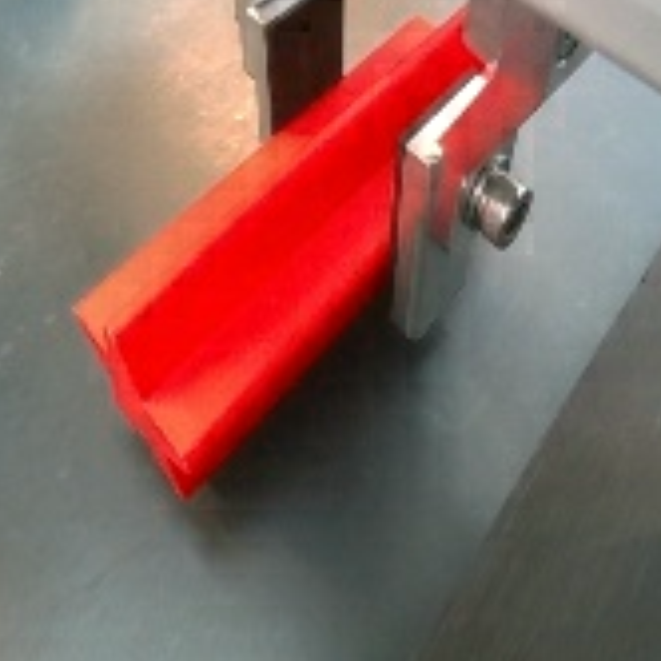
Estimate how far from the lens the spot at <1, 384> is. about 14.4 centimeters
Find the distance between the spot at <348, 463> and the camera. about 13.6 centimeters
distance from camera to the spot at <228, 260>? about 13.0 centimeters
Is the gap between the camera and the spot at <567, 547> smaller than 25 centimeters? yes
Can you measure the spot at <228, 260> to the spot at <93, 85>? about 9.3 centimeters
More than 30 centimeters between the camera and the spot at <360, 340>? no
